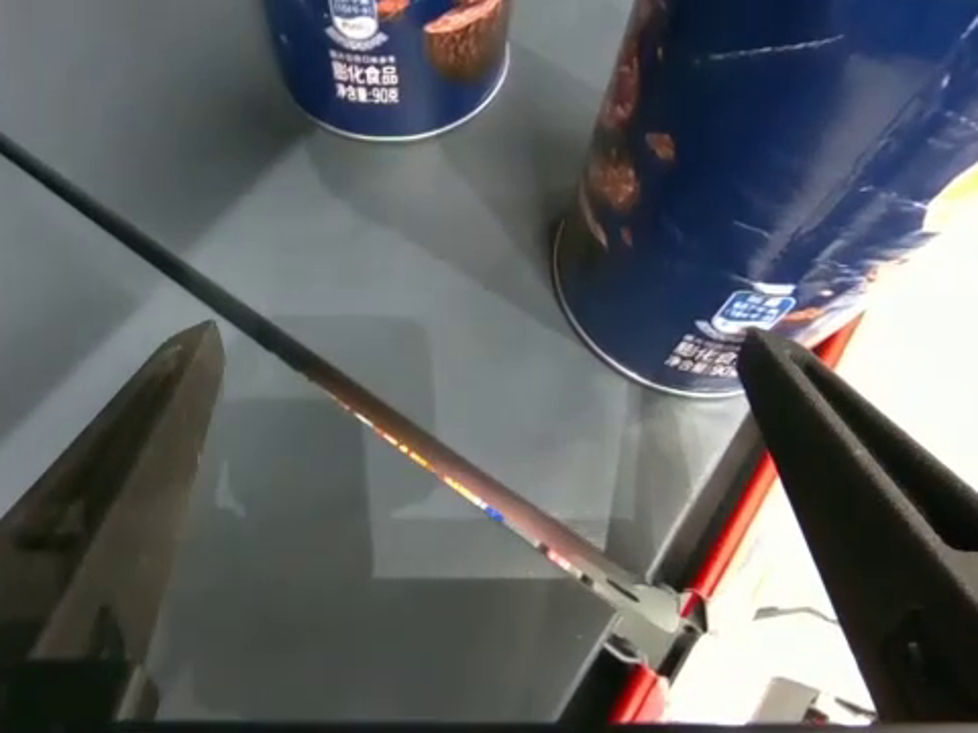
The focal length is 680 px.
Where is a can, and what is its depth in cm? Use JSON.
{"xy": [392, 64], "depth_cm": 16.9}
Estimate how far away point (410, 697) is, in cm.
13.5
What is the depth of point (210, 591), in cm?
14.4
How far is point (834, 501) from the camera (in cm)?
10.1
